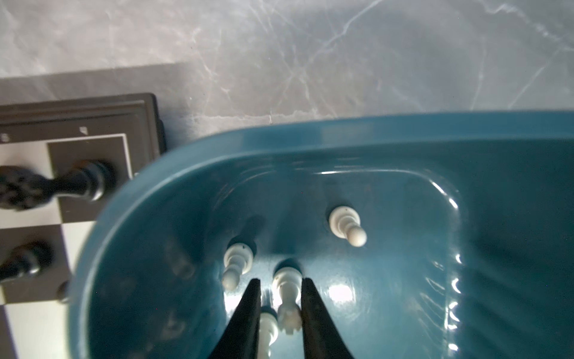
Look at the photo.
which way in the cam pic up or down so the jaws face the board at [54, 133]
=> Up
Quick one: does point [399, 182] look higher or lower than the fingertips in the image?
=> Higher
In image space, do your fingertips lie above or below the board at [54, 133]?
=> Below
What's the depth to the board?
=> Approximately 8.9 centimetres
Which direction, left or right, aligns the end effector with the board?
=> Left
